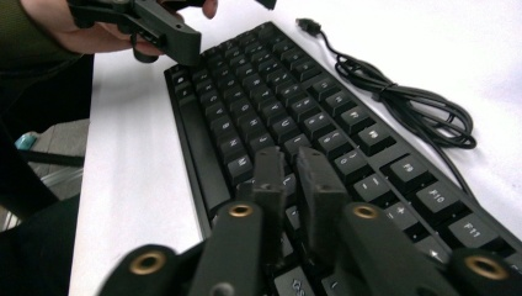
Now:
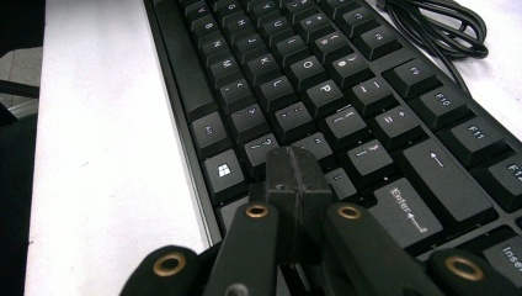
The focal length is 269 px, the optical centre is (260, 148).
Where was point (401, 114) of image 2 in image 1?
[401, 210]
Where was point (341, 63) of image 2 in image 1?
[343, 161]
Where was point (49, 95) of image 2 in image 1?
[90, 188]
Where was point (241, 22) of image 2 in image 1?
[254, 122]
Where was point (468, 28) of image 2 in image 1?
[455, 120]
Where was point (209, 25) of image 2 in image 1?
[227, 125]
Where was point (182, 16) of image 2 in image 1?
[203, 116]
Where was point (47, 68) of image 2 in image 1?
[89, 162]
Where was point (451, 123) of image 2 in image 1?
[448, 219]
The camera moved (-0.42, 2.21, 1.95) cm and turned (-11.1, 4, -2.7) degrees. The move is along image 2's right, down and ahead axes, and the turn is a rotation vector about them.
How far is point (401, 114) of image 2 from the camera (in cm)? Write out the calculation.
In image 1: (401, 210)
Lens distortion: small
Corrected for the turn = (401, 210) rotated by (11.1, -4, 2.7) degrees = (373, 161)
Disparity in y = 161 - 114 = 47 px
Pixels from centre = 161 - 148 = 13 px
Depth = (focal length × move down - pixels from centre × move ahead) / disparity = (269 × 2.21 - 13 × 1.95) / 47 = (594.49 - 25.35) / 47 = 569.14 / 47 = 12.1 cm
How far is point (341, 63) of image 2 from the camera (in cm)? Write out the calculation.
In image 1: (343, 161)
Lens distortion: small
Corrected for the turn = (343, 161) rotated by (11.1, -4, 2.7) degrees = (324, 112)
Disparity in y = 112 - 63 = 49 px
Pixels from centre = 112 - 148 = -36 px
Depth = (focal length × move down - pixels from centre × move ahead) / disparity = (269 × 2.21 - (-36) × 1.95) / 49 = (594.49 - (-70.2)) / 49 = 664.69 / 49 = 13.6 cm
